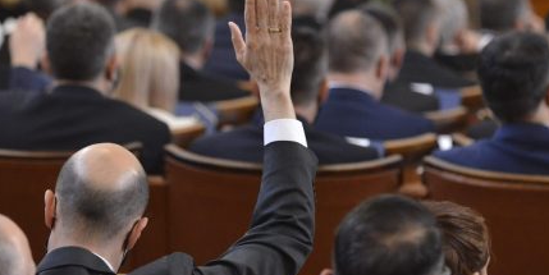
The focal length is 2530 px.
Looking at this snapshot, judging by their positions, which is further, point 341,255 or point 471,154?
point 471,154

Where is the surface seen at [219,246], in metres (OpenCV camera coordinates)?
(-0.18, 0.35, 8.10)

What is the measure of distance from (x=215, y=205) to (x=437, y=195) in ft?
2.28

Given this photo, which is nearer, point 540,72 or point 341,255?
point 341,255

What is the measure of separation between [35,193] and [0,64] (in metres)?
3.45

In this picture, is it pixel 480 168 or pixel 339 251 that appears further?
pixel 480 168

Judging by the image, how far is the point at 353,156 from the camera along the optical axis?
321 inches

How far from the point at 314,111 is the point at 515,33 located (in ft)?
2.89

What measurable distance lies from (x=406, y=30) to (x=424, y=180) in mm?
4794

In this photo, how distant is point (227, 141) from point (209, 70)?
4.78m

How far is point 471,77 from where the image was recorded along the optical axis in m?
13.2

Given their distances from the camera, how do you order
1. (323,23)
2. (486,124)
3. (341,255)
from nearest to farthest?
(341,255) < (486,124) < (323,23)

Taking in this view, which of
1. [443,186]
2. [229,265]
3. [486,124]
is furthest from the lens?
[486,124]

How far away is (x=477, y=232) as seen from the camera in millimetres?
5009

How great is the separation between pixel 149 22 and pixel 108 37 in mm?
6147

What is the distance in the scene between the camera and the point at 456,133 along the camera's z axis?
1006 cm

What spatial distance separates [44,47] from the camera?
10.2 meters

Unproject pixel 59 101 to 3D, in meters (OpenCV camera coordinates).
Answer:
(-0.74, -0.12, 8.73)

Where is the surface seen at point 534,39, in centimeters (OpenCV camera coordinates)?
(83, -32, 809)

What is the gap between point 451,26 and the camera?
1465cm

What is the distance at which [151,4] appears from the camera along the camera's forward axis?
15.4 metres

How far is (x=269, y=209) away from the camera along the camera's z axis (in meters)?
5.45

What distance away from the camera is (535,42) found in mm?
8050
